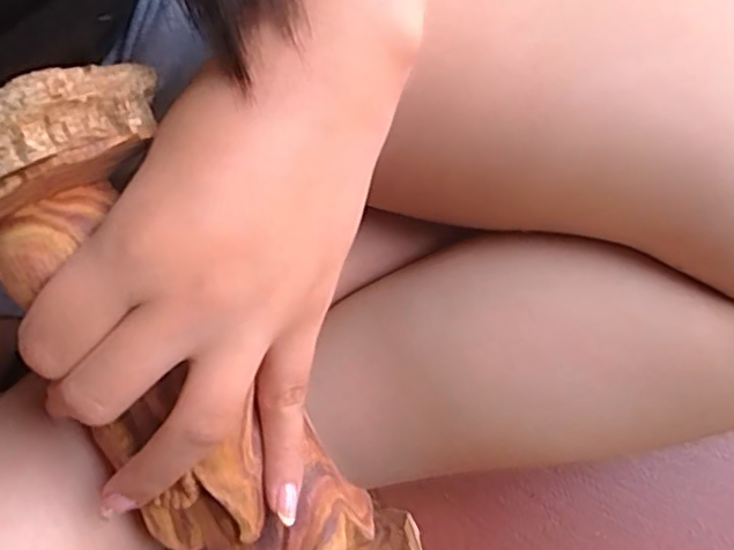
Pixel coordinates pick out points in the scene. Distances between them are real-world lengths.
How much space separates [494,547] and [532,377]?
5.34 inches

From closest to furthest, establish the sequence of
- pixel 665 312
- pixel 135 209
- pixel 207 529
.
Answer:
1. pixel 135 209
2. pixel 207 529
3. pixel 665 312

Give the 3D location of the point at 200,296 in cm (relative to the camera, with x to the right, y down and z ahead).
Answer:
(-4.6, 0.6, 18.5)

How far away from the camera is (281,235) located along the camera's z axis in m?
0.197

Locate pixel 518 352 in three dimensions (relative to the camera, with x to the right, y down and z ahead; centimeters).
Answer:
(5.8, 3.0, 25.8)

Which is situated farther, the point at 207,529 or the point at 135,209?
the point at 207,529

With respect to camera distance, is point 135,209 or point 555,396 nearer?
point 135,209

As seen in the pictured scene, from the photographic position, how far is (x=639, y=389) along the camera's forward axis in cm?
25.5

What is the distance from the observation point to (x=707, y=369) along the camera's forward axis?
25.0cm

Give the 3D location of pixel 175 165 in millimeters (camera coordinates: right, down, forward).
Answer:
(-52, -30, 186)

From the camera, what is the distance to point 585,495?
1.165 feet

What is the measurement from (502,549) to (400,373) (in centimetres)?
13.8

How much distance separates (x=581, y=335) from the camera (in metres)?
0.252

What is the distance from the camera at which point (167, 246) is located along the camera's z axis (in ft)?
0.593

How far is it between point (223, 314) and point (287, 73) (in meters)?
0.070

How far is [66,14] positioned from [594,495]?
1.089 feet

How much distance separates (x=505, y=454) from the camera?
27.3 cm

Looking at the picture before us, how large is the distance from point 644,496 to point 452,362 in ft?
0.558

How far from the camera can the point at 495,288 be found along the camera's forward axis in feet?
0.857

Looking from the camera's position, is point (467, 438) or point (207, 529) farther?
point (467, 438)

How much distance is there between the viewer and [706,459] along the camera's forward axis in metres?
0.362

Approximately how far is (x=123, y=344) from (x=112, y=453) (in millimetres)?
59

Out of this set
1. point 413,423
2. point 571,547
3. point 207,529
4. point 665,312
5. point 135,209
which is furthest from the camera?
point 571,547
